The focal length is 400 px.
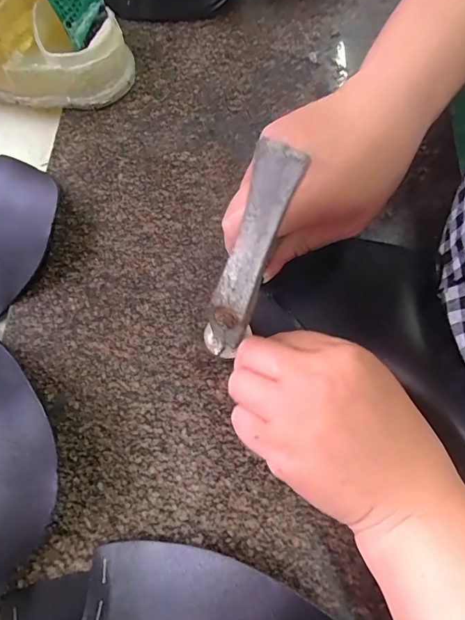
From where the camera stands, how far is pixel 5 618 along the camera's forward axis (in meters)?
0.214

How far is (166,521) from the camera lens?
0.234 metres

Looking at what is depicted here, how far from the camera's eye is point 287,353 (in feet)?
0.651

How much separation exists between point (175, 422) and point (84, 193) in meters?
0.208

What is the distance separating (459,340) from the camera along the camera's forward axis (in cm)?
23.3

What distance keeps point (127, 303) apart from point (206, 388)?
0.286ft

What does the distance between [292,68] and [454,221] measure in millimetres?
232

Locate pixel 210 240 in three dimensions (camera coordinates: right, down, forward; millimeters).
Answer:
(-19, -53, 310)

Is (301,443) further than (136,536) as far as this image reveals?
No

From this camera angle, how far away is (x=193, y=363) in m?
0.272

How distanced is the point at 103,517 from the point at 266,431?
0.128m

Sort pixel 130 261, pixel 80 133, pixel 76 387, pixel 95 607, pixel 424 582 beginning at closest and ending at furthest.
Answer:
pixel 424 582, pixel 95 607, pixel 76 387, pixel 130 261, pixel 80 133

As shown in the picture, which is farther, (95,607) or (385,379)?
(95,607)

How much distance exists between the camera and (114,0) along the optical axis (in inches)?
15.94

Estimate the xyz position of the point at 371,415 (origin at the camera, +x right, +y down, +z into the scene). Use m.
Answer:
(0.060, 0.047, 0.178)

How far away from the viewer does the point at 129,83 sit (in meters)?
0.368

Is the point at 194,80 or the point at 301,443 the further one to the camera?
the point at 194,80

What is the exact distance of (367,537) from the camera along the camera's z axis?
0.181 meters

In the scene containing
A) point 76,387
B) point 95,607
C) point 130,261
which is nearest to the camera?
point 95,607

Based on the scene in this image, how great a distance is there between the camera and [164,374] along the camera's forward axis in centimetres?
26.9

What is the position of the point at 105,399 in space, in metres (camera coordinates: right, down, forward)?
(-0.088, 0.061, 0.263)

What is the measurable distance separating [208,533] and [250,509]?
0.093 feet

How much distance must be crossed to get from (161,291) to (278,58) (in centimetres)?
26.1
